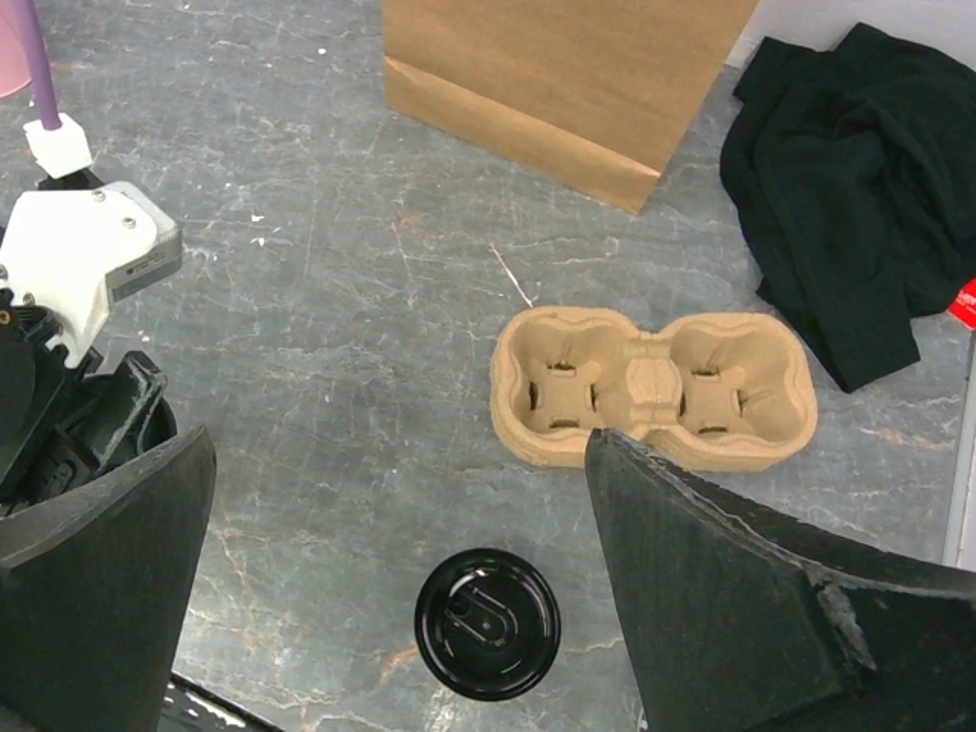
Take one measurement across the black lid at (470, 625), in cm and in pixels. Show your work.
Real size ≈ 8.9 cm
Opposite edges: (415, 625), (560, 625)
Size in pixels = 560 - 415 = 145 px
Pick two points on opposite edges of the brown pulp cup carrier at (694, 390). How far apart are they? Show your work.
Real size ≈ 22.0 cm
Opposite edges: (491, 384), (815, 394)
Size in pixels = √((815 - 491)² + (394 - 384)²) = 324 px
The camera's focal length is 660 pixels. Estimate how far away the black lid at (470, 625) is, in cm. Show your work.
Distance from the camera = focal length · real size / size in pixels = 660 · 8.9 / 145 = 40.5 cm
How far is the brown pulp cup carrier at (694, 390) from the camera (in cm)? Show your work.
Distance from the camera = focal length · real size / size in pixels = 660 · 22.0 / 324 = 44.8 cm
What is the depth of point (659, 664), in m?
0.11
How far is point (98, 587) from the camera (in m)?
0.09
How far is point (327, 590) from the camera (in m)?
0.48
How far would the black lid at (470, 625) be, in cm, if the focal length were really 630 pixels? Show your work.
Distance from the camera = focal length · real size / size in pixels = 630 · 8.9 / 145 = 38.7 cm
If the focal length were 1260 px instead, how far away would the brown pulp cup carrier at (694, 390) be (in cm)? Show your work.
Distance from the camera = focal length · real size / size in pixels = 1260 · 22.0 / 324 = 85.6 cm
